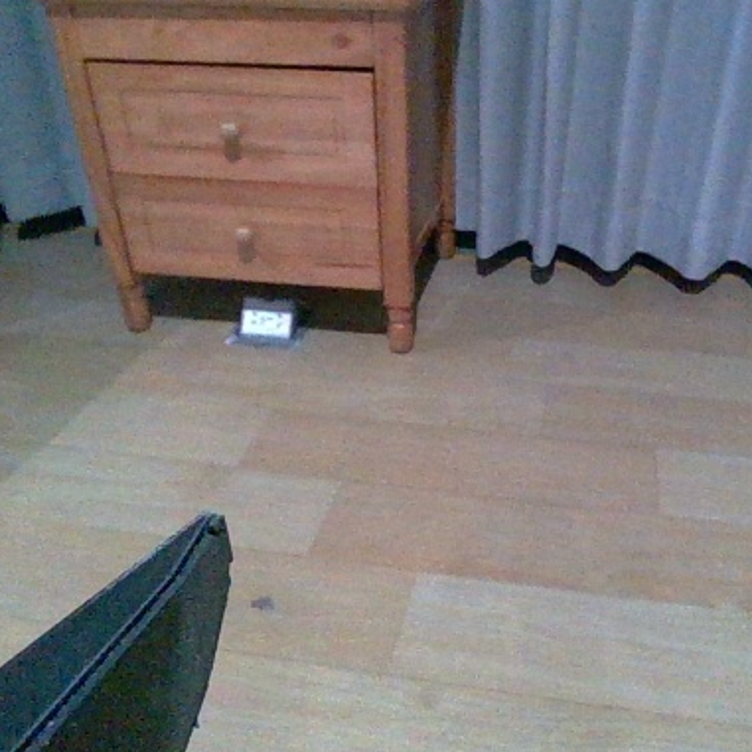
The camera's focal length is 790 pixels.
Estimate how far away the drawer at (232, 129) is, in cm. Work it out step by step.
True size ≈ 13.6 cm
Edges: (230, 178), (235, 67)
Size in pixels = √((235 - 230)² + (178 - 67)²) = 111 px
Depth = focal length · true size / size in pixels = 790 · 13.6 / 111 = 96.8 cm
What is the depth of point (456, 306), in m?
1.319
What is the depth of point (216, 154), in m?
0.999
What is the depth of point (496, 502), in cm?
91.9
